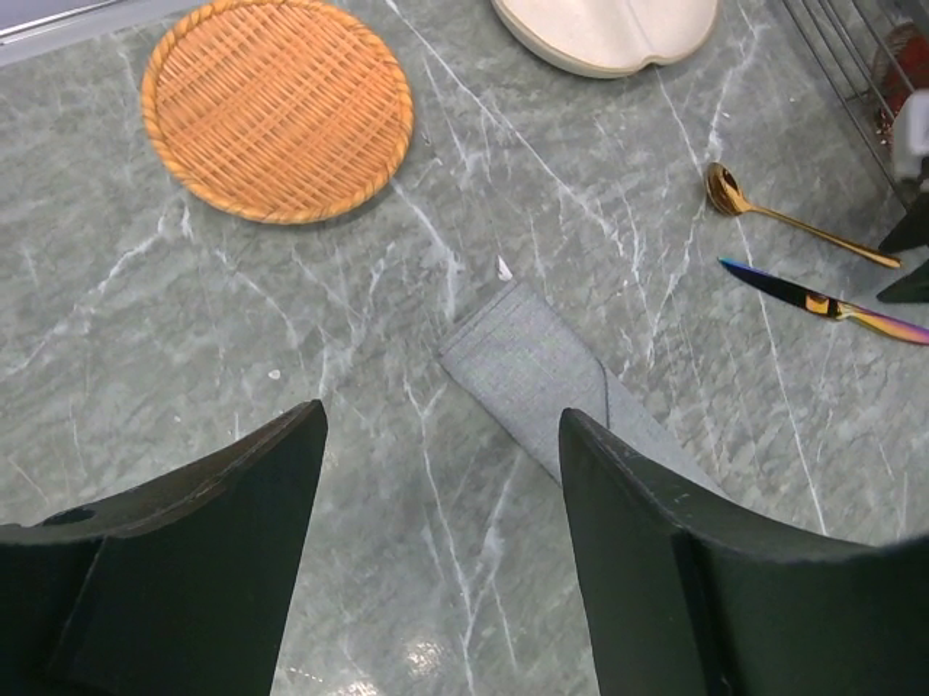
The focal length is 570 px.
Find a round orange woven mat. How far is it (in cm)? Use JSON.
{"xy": [276, 109], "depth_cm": 39.6}
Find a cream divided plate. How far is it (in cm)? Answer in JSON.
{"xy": [610, 29], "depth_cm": 45.5}
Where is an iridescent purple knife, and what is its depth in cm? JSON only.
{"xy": [828, 305], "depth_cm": 47.0}
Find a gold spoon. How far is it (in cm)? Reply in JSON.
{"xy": [791, 218], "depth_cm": 48.5}
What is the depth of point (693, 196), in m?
0.47
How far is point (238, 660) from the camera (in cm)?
9.5
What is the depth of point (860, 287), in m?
0.48
